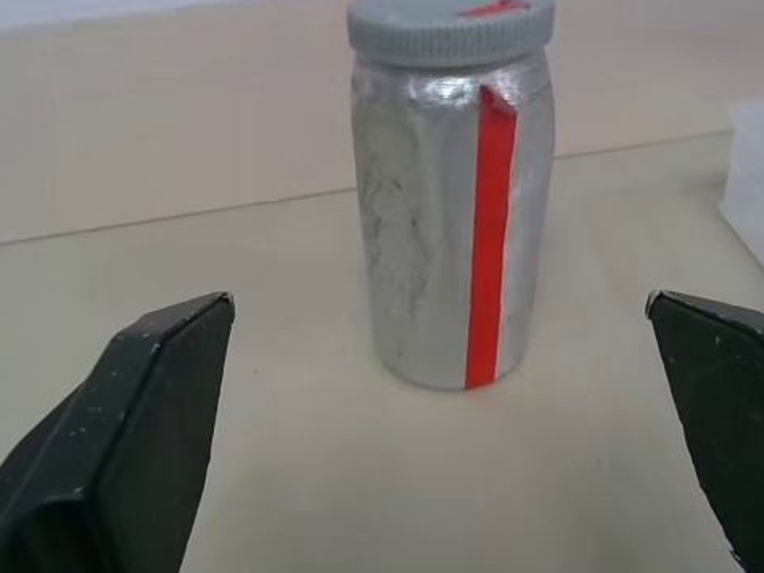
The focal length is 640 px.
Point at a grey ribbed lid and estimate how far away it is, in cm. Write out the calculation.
Pixel: (433, 20)
Endpoints: (348, 20), (552, 20)
Span in the image = 552 − 348 = 204 px
Actual span ≈ 4.8 cm
Depth = focal length × actual span / span in the image = 640 × 4.8 / 204 = 15.1 cm
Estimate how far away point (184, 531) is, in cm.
7.8
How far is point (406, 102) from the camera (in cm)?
14.8
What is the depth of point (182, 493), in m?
0.077
